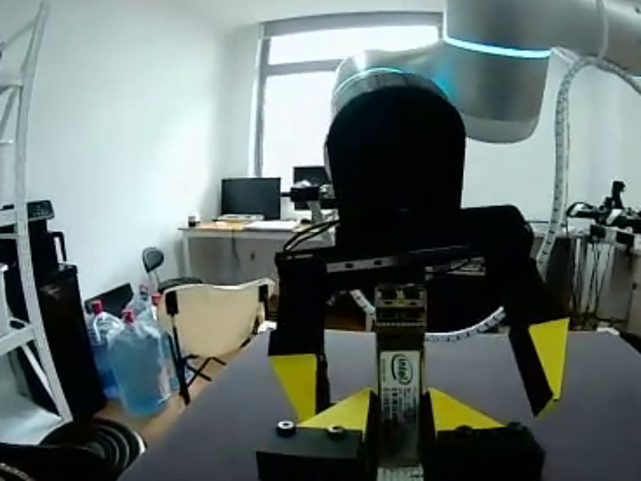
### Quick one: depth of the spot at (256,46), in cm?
314.1 cm

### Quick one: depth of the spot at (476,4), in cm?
22.1 cm

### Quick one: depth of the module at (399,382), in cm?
9.9 cm

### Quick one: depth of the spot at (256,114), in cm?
327.0 cm

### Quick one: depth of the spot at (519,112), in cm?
26.6 cm

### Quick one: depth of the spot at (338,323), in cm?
289.4 cm

